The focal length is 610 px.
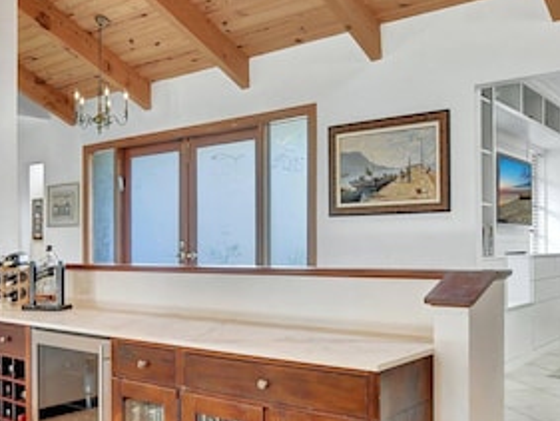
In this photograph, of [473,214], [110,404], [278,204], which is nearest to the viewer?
[110,404]

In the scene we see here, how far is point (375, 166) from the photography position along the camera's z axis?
15.5ft

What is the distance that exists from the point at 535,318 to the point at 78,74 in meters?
5.00

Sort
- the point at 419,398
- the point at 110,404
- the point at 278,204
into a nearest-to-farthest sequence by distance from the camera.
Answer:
the point at 419,398, the point at 110,404, the point at 278,204

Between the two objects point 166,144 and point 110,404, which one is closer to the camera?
point 110,404

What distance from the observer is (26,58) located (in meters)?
6.08

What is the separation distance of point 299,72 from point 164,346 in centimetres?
339

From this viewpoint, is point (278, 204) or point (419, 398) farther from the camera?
point (278, 204)

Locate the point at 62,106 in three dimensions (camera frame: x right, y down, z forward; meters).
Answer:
(-2.42, -1.14, 6.60)

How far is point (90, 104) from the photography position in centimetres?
659

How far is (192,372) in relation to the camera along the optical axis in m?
2.16

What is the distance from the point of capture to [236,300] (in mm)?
2756

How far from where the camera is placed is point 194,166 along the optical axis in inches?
234

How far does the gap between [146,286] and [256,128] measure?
2.69m

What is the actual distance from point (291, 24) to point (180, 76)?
1499 millimetres

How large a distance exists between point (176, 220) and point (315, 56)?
216cm

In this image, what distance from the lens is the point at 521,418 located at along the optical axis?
368 centimetres

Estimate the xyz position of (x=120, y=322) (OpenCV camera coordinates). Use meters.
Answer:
(-0.73, 0.51, 2.67)

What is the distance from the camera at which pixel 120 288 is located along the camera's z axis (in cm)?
320

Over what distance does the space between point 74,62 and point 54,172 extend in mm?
1604

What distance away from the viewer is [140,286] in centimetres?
313

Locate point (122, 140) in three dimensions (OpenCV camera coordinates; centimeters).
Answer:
(-170, -74, 640)

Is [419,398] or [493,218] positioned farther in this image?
[493,218]
